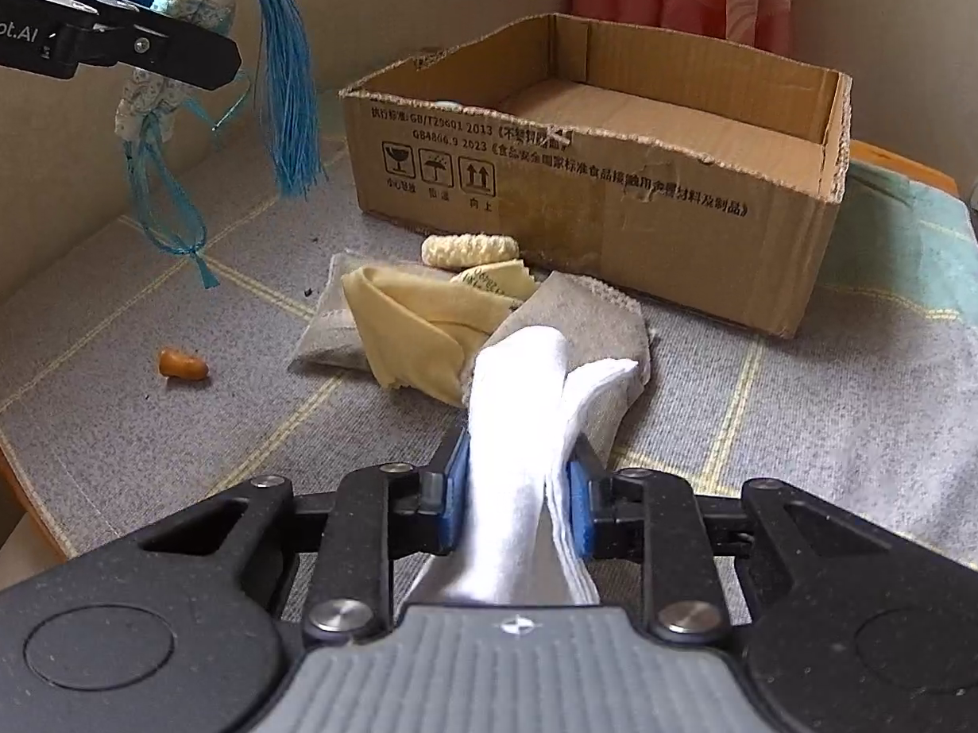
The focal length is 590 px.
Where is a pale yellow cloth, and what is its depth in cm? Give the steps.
Pixel: (419, 326)
Opposite edges: (404, 386), (433, 280)
Size in the image = √((433 - 404)² + (386 - 280)²) = 110 px
Physical size ≈ 4.3 cm
Depth = focal length × physical size / size in the image = 590 × 4.3 / 110 = 23.1 cm
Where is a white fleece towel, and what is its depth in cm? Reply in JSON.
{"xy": [526, 416], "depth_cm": 13.3}
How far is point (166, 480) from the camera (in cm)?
19.8
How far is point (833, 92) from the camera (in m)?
0.38
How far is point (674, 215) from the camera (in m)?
0.24
